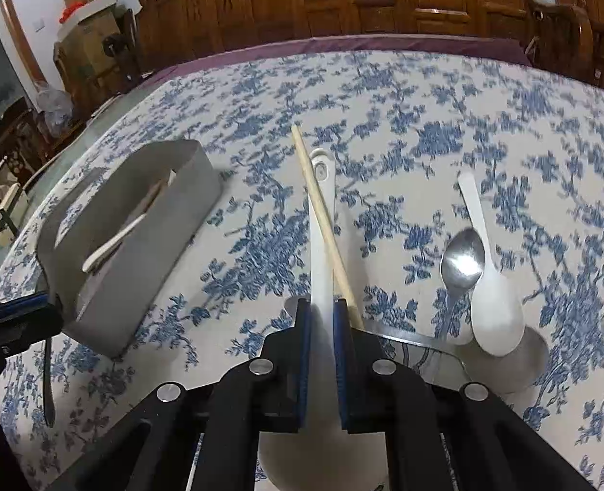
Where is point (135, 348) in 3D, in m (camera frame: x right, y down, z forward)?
(-0.133, 0.082, 0.200)

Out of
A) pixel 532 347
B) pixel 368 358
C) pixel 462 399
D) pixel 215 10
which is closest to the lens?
pixel 462 399

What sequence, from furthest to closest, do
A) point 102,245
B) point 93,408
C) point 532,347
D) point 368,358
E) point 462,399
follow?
point 102,245, point 93,408, point 532,347, point 368,358, point 462,399

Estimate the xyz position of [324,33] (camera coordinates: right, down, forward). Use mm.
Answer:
(78, -851, 975)

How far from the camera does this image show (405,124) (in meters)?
0.28

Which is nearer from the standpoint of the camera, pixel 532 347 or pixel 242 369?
pixel 242 369

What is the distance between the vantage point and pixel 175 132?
41.9cm

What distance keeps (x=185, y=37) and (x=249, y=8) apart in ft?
1.54

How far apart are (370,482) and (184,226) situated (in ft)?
0.76

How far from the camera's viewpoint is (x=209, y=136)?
1.217ft

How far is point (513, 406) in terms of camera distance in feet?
0.38

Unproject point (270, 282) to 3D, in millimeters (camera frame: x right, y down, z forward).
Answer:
(-22, 26, 208)

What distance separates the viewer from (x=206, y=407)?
2.72 inches

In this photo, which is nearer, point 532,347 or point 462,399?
point 462,399

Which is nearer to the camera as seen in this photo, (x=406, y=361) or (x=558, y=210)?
(x=406, y=361)

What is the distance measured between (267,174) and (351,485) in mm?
262

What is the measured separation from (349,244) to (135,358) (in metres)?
0.19

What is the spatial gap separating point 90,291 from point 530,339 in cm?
36.9

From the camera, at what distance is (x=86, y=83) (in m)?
1.25

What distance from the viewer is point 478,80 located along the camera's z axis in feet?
1.06

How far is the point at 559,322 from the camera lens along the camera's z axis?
13.0cm

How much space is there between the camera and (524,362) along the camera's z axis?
0.12 meters

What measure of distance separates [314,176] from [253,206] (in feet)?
0.37
